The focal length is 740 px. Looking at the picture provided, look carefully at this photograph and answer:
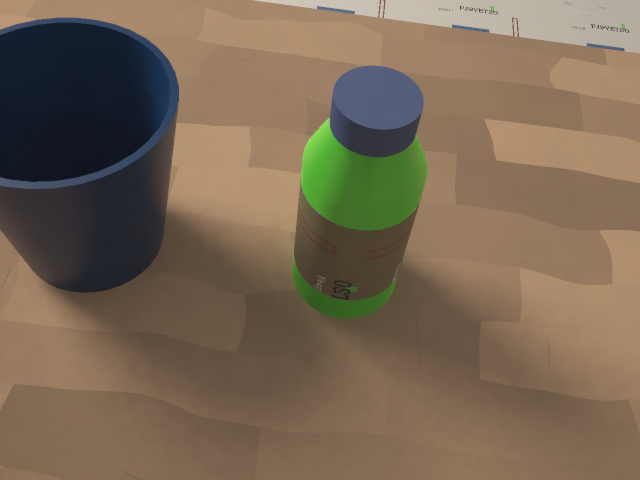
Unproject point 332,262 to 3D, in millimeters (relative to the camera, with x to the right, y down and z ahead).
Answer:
(5, 9, 282)

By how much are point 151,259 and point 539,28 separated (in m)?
1.443

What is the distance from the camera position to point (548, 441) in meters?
0.288

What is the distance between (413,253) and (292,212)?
0.194 feet

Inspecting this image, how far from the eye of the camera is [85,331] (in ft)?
0.983

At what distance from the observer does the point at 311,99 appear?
39.0cm

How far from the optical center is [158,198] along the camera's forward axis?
28.4cm

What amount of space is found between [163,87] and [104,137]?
57mm

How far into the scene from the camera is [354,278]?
0.288 meters

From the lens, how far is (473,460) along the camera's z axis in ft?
0.922

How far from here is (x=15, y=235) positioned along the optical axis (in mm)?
272

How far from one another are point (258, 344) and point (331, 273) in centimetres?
4.5

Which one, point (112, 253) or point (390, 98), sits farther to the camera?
point (112, 253)

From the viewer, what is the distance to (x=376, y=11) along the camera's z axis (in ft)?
5.131

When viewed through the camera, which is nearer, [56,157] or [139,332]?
[139,332]

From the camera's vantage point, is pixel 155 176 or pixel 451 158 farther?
pixel 451 158

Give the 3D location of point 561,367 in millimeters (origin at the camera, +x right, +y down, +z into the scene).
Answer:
(101, 53, 308)
